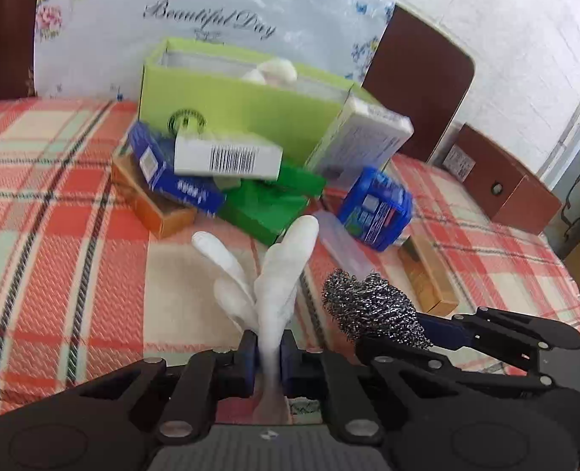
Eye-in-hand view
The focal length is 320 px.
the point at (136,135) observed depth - 22.9 centimeters
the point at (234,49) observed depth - 35.9 centimeters
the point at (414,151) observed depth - 55.3 centimeters
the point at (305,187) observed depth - 27.9 centimeters
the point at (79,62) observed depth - 30.4 centimeters
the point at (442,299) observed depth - 24.8 centimeters
